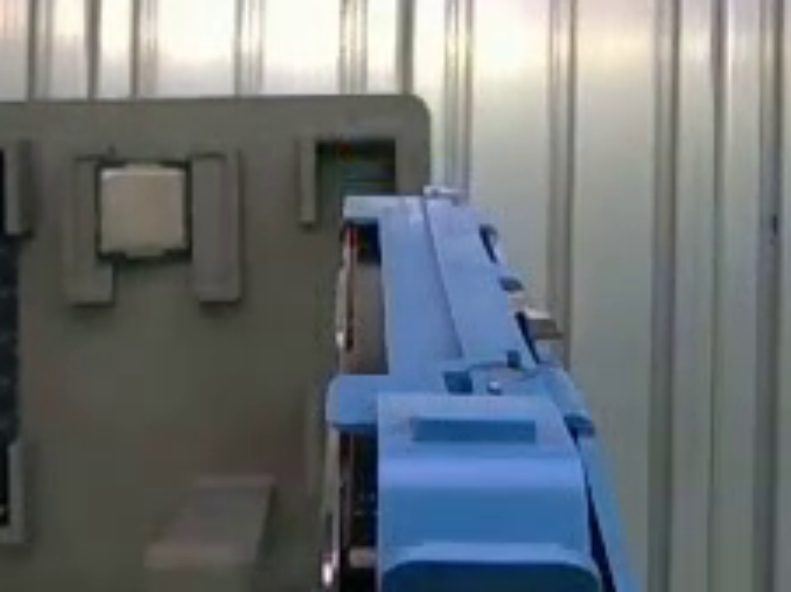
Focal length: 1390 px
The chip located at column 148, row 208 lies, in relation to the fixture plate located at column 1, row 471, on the right side of it in the image.
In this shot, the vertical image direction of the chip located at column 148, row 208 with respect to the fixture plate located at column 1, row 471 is up.
